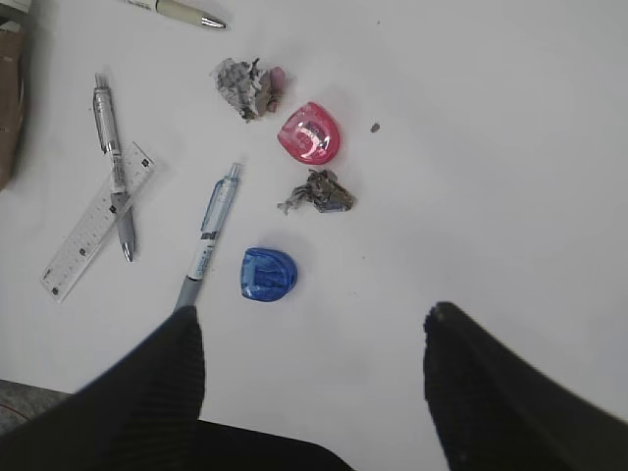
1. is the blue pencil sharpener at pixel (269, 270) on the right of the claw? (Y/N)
N
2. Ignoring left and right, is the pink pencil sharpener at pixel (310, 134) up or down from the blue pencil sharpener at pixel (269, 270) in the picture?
up
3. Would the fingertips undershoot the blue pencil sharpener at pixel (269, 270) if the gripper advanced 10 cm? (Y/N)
Y
